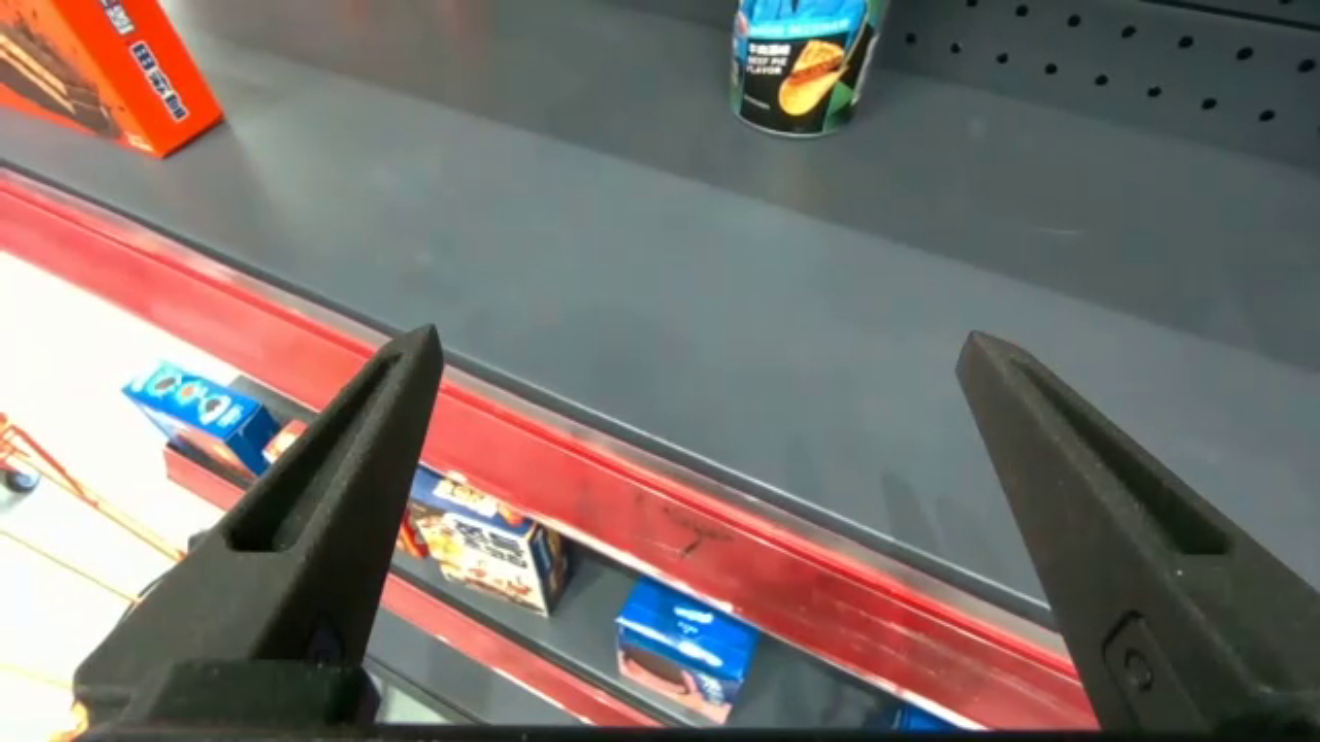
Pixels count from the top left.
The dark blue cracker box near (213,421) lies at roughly 63 centimeters from the camera.
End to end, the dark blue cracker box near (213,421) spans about 15 centimeters.
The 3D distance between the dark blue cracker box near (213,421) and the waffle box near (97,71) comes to 40 centimeters.
